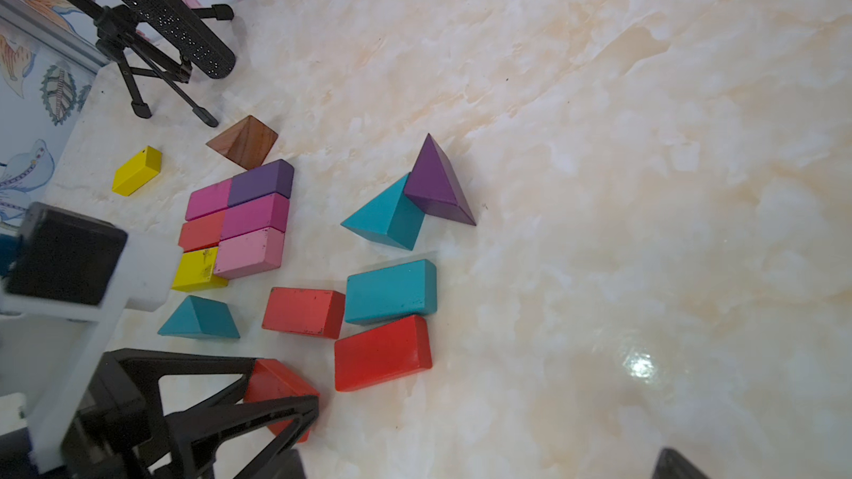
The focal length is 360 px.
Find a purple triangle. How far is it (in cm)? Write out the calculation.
Pixel: (434, 192)
Edge pixels: (409, 198), (456, 177)
Size in the image = sqrt((456 - 409)**2 + (198 - 177)**2) = 51 px
Actual size ~ 3.1 cm
Depth = focal length * actual size / size in the image = 360 * 3.1 / 51 = 21.9 cm
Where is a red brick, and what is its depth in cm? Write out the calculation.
Pixel: (384, 354)
Edge pixels: (372, 329), (388, 380)
Size in the image = sqrt((388 - 372)**2 + (380 - 329)**2) = 53 px
Actual size ~ 3.1 cm
Depth = focal length * actual size / size in the image = 360 * 3.1 / 53 = 21.1 cm
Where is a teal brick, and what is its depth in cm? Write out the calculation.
Pixel: (395, 291)
Edge pixels: (385, 267), (394, 319)
Size in the image = sqrt((394 - 385)**2 + (319 - 267)**2) = 53 px
Actual size ~ 3.2 cm
Depth = focal length * actual size / size in the image = 360 * 3.2 / 53 = 21.7 cm
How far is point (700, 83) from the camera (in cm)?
20.2
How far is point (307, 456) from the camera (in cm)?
23.2
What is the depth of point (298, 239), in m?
0.293
